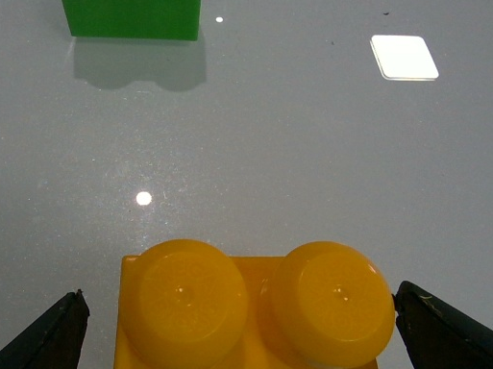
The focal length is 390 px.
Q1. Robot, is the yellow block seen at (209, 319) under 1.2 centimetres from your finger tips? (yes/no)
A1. No.

